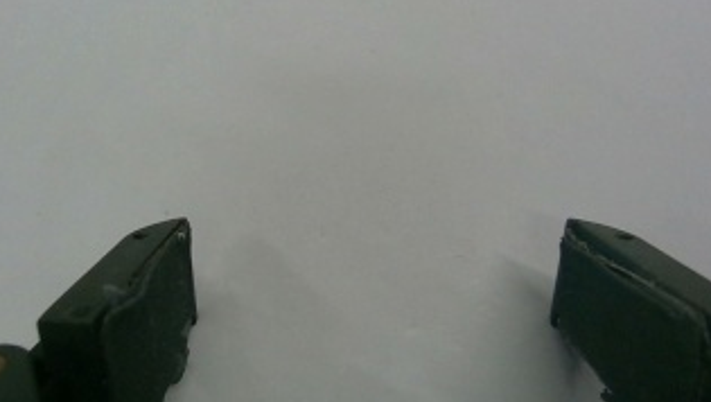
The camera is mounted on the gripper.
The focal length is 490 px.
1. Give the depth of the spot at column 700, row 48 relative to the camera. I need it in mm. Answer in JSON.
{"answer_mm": 191}
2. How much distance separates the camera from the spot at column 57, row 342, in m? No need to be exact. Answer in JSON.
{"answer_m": 0.06}
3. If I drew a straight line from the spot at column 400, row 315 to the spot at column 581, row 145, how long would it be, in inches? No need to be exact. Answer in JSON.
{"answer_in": 3}
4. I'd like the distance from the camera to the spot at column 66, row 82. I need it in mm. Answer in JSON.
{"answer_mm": 155}
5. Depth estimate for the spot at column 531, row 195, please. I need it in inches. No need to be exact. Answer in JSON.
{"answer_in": 6}
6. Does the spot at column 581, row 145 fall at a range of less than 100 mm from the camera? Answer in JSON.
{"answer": false}
